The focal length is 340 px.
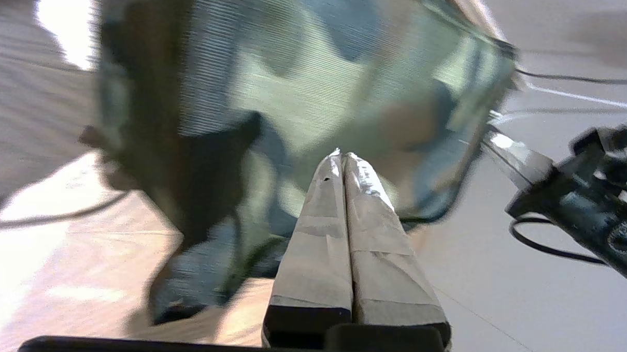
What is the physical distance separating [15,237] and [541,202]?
0.463 meters

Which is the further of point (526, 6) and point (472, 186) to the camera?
point (472, 186)

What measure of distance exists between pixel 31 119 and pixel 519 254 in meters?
0.857

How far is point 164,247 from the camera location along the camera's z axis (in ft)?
1.174

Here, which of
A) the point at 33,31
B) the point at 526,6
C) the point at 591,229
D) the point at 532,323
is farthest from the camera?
the point at 532,323

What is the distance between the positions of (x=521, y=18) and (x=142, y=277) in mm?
562

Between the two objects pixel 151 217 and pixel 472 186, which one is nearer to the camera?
pixel 151 217

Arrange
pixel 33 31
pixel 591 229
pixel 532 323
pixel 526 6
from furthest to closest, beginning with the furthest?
pixel 532 323 → pixel 526 6 → pixel 591 229 → pixel 33 31

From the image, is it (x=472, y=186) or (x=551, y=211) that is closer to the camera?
(x=551, y=211)

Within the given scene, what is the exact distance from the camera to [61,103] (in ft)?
0.830

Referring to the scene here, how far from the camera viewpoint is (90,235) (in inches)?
11.73

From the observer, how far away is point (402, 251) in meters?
0.084

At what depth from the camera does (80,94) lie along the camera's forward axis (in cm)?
26.0

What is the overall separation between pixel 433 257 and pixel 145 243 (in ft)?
2.346

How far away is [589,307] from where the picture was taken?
0.697 metres

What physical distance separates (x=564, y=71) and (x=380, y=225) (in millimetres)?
670

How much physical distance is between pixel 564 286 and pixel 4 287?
921 millimetres

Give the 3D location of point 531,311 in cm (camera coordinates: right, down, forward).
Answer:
(47.7, 29.7, 73.7)

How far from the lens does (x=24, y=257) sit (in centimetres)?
26.7

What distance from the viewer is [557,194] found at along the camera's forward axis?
32.5 cm

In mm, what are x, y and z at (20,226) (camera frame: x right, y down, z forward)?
(-226, 39, 259)

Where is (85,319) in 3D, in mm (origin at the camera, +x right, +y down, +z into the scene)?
(-218, 137, 318)

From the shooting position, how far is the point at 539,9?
1.374ft
